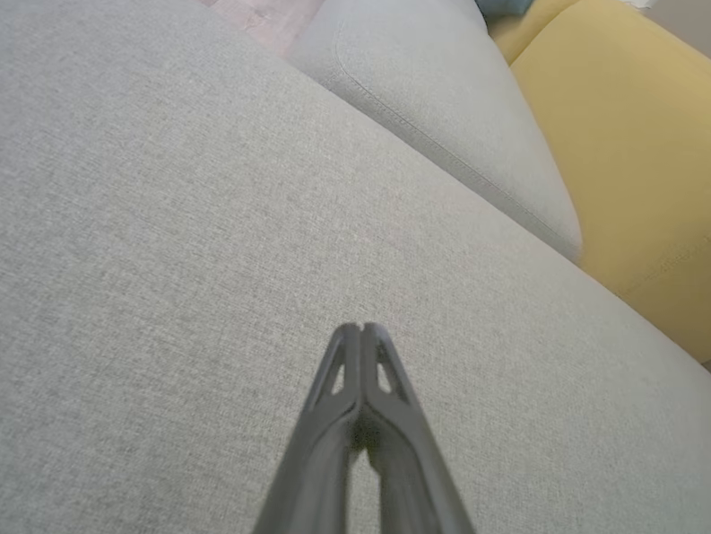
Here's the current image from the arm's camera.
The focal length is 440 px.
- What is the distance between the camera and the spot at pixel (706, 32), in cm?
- Looks like 127.6 cm.
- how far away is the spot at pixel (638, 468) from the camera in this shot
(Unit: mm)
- It's 311 mm away.
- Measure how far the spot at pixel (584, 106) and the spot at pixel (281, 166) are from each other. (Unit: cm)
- The distance is about 102.0 cm.
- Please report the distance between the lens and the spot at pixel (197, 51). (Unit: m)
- About 0.328 m.
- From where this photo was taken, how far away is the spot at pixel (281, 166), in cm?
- Estimated at 28.7 cm.
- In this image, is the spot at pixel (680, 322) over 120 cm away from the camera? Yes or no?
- no
